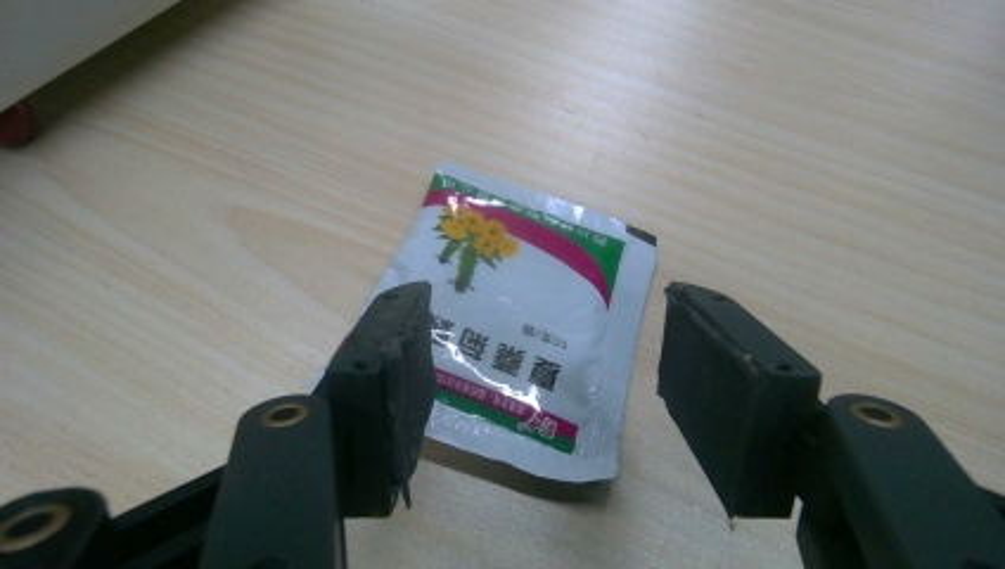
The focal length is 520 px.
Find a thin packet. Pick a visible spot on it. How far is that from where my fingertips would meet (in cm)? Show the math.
Where the fingertips would meet: pixel (542, 314), depth ~ 11.2 cm
Thin packet: pixel (534, 266), depth ~ 13.6 cm
Forward = object depth - fingertip depth = 13.6 - 11.2 = 2.4 cm
Right of the fingertips ~ 0.0 cm
Down from the fingertips ~ -1.1 cm
Total distance = sqrt(forward**2 + right**2 + down**2) = sqrt(2.4**2 + 0.0**2 + (-1.1)**2) = 2.6 cm
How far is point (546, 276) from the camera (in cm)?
13.6
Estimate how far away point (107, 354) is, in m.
0.12
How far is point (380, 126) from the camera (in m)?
0.17
